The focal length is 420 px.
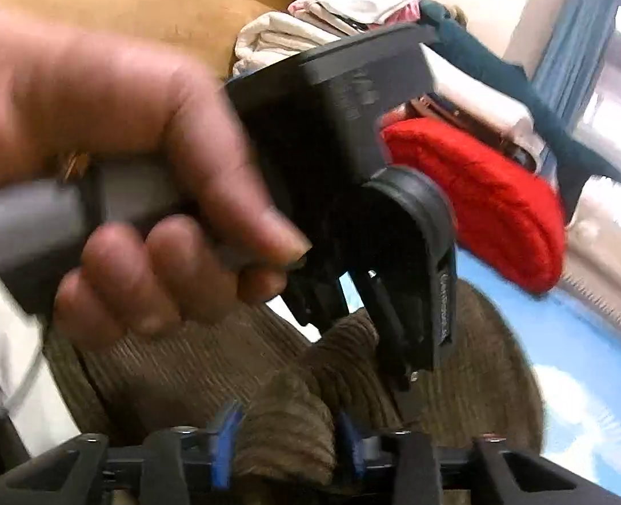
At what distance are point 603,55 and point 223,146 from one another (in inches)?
94.26

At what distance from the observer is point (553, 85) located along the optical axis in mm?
1764

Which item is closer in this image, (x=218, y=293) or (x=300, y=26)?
(x=218, y=293)

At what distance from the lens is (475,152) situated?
40.26 inches

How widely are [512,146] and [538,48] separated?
1098 millimetres

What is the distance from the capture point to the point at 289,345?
38.0 centimetres

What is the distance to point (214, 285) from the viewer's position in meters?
0.142

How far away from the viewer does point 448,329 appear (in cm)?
17.4

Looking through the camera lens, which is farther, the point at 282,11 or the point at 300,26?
the point at 282,11

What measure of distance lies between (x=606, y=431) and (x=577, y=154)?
767mm

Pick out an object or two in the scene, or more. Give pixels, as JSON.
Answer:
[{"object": "pants", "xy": [297, 414]}]

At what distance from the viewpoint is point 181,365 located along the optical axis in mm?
351

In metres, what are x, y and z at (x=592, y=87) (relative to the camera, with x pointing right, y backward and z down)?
(1.498, -1.810, -0.932)

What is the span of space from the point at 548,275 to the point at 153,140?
1068 millimetres

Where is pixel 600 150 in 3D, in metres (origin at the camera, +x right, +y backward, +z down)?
(1.580, -1.919, -0.614)

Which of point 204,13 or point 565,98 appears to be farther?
point 565,98

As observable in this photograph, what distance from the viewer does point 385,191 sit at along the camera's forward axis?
13.4 centimetres

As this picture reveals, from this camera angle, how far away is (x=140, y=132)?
0.406 feet
